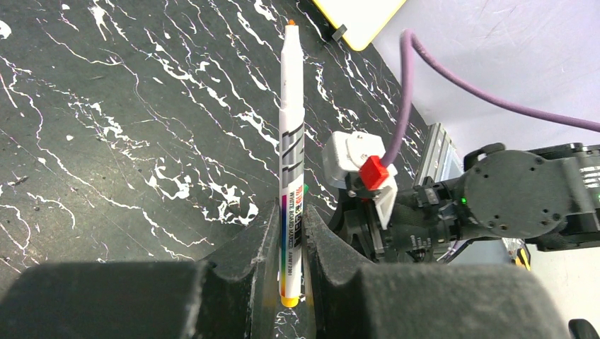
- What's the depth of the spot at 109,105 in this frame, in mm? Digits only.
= 276
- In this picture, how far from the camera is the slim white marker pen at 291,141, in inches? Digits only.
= 4.7
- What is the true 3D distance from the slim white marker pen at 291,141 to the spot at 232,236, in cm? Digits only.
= 22.8
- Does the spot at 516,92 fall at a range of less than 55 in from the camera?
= Yes.
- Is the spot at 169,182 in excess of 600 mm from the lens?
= No.
